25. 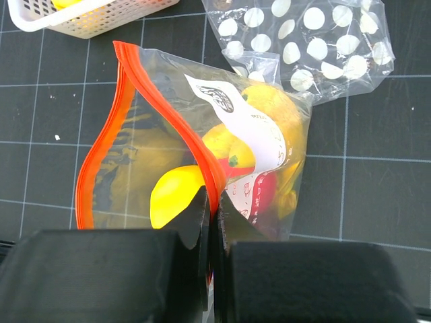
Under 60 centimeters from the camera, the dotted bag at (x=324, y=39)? yes
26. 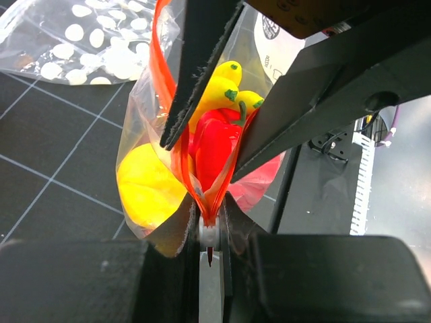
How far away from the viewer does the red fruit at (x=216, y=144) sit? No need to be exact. The depth of the red fruit at (x=216, y=144) is 19 centimeters.
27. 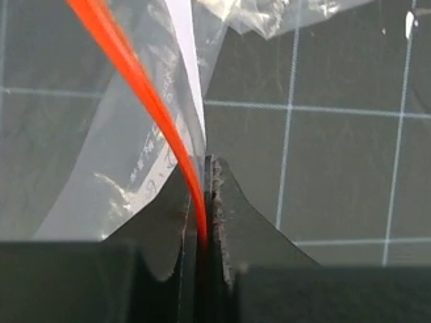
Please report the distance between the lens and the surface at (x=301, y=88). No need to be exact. The range from the camera to the surface at (x=301, y=88) is 40 centimeters.
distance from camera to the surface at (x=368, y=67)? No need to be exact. From the lens, the surface at (x=368, y=67) is about 41 centimeters away.
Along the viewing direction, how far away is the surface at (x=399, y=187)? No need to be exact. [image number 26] The estimated depth of the surface at (x=399, y=187) from the camera is 44 centimeters.
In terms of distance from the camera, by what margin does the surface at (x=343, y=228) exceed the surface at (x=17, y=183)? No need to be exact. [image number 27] The surface at (x=343, y=228) is farther from the camera than the surface at (x=17, y=183) by 9 centimeters.
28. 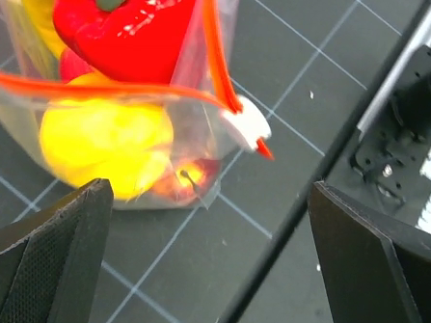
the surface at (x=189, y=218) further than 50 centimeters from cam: no
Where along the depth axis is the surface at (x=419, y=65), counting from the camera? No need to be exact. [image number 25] The camera sees the surface at (x=419, y=65) at a depth of 33 centimeters.
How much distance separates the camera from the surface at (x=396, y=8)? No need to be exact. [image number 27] The surface at (x=396, y=8) has a depth from the camera of 41 centimeters.
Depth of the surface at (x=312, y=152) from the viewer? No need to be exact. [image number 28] The depth of the surface at (x=312, y=152) is 39 centimeters.
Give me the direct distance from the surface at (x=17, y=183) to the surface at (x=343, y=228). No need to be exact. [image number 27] The Euclidean distance from the surface at (x=17, y=183) to the surface at (x=343, y=228) measures 26 centimeters.
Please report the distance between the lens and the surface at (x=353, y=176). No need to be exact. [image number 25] The distance from the camera to the surface at (x=353, y=176) is 34 centimeters.
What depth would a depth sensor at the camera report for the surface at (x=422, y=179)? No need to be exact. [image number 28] The surface at (x=422, y=179) has a depth from the camera of 40 centimeters.
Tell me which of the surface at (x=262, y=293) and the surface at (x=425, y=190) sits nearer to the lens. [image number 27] Weighing the surface at (x=262, y=293) against the surface at (x=425, y=190) for camera distance, the nearer is the surface at (x=262, y=293).
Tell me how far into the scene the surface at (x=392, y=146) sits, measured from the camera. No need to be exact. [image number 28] The distance between the camera and the surface at (x=392, y=146) comes out to 40 centimeters.
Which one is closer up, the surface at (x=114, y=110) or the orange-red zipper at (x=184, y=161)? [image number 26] Looking at the surface at (x=114, y=110) and the orange-red zipper at (x=184, y=161), the camera sits closer to the orange-red zipper at (x=184, y=161).
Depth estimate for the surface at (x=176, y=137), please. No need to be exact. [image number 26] In camera coordinates, the surface at (x=176, y=137) has a depth of 12 centimeters.
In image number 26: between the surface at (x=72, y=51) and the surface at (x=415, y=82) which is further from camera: Between the surface at (x=72, y=51) and the surface at (x=415, y=82), the more distant from the lens is the surface at (x=72, y=51).
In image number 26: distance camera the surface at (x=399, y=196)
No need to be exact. In camera coordinates, the surface at (x=399, y=196) has a depth of 43 centimeters.
